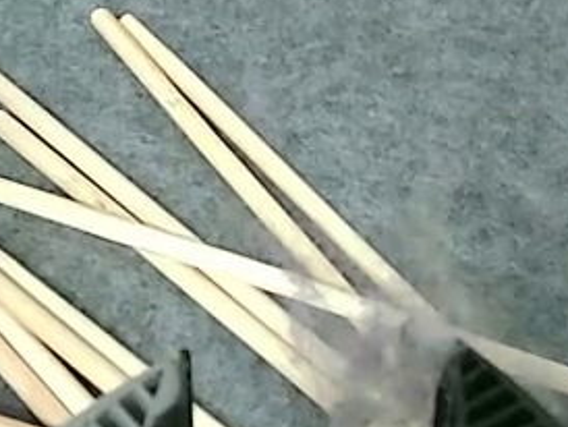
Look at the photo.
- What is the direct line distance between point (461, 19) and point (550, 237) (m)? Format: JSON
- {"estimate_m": 0.066}
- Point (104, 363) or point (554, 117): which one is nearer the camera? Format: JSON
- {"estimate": "point (104, 363)"}
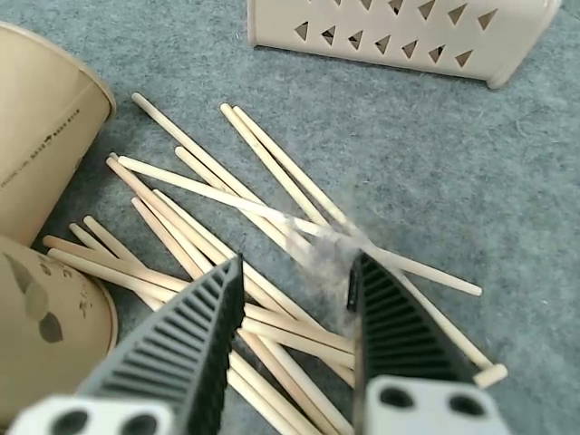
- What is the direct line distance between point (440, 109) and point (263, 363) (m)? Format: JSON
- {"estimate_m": 0.180}
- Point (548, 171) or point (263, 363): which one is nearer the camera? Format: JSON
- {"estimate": "point (263, 363)"}
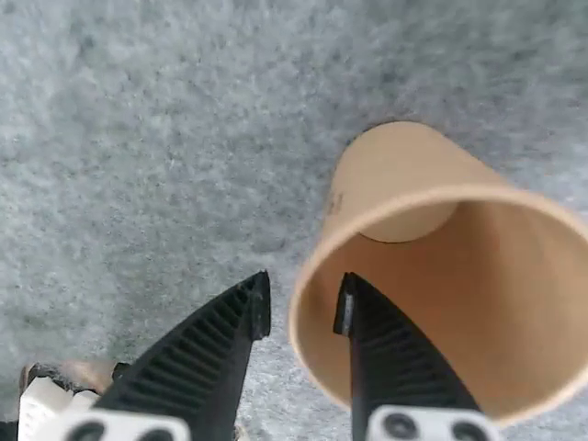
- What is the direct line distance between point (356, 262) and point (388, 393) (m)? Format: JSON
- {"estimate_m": 0.090}
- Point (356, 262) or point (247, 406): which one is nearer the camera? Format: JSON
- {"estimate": "point (356, 262)"}
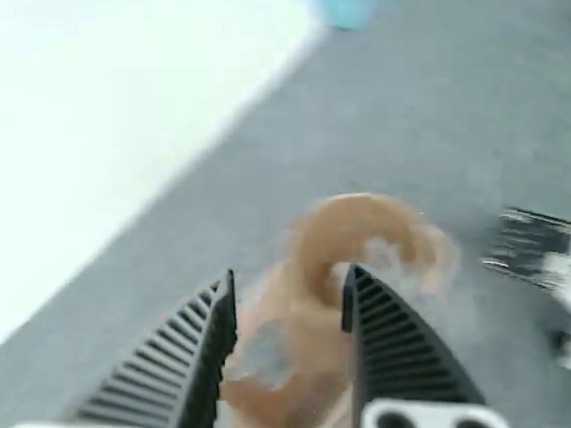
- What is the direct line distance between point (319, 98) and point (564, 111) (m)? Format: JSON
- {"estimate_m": 0.223}
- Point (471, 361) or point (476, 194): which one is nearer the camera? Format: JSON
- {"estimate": "point (471, 361)"}
